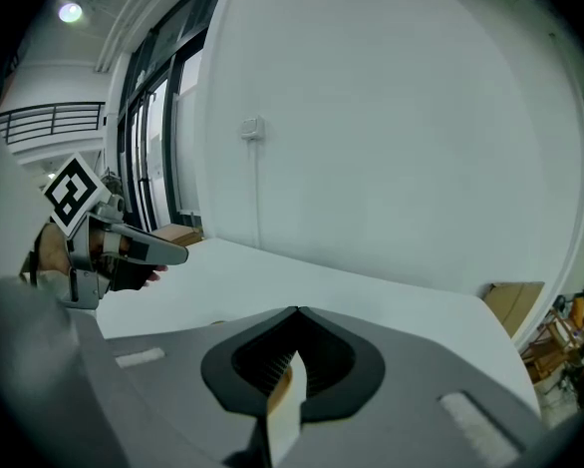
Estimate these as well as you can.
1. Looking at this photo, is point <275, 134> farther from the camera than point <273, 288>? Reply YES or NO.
YES.
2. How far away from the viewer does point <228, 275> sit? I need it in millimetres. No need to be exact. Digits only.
458
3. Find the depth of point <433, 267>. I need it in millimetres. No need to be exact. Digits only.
413
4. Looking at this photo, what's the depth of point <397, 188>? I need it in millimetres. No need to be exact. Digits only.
399
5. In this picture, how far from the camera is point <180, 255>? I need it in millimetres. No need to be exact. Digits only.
167
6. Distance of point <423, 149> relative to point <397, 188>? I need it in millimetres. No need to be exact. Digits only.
151
